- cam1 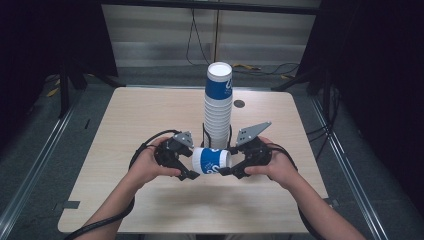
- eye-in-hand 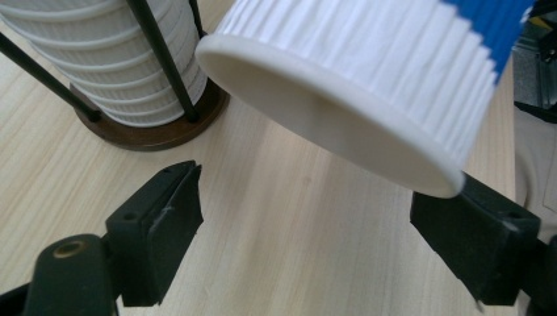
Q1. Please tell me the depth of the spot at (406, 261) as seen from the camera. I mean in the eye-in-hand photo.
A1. 18.3 centimetres

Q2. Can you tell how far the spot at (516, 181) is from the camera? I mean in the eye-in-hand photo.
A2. 30.2 centimetres

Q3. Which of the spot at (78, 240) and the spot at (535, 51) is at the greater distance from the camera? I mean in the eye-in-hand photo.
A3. the spot at (535, 51)

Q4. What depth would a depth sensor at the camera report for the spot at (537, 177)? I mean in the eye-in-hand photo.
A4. 30.3 centimetres

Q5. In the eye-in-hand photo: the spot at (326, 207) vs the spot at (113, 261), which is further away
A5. the spot at (326, 207)

